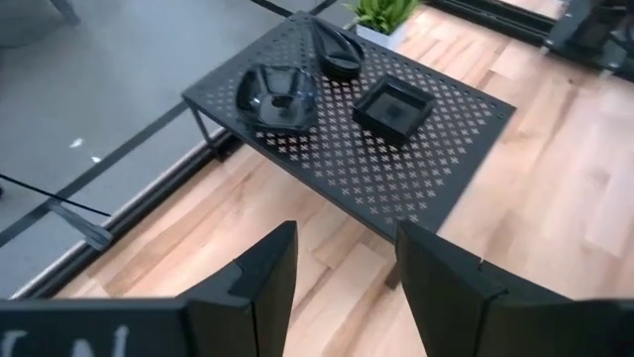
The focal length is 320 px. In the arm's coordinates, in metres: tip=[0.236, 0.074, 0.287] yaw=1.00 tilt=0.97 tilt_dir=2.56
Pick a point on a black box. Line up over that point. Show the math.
Black box: pixel (392, 108)
Going straight down, the gripper lands at: (328, 356)
Offset right in the picture ≈ 0.067 m
Offset up in the picture ≈ 0.203 m
Picture right, in the arm's axes = (cos(yaw), sin(yaw)) = (cos(1.00), sin(1.00)) = (0.540, 0.841)
Picture up, in the arm's axes = (-sin(yaw), cos(yaw)) = (-0.841, 0.540)
Move = offset right · picture right + offset up · picture up = 0.067 · (0.540, 0.841) + 0.203 · (-0.841, 0.540) = (-0.135, 0.166) m
Target = tip + move = (0.236, 0.074) + (-0.135, 0.166) = (0.101, 0.240) m
Distance to move = √((-0.135)² + 0.166²) = 0.214 m
Lined up before moving (within 0.02 m)? 0.214 ≥ 0.02, so no
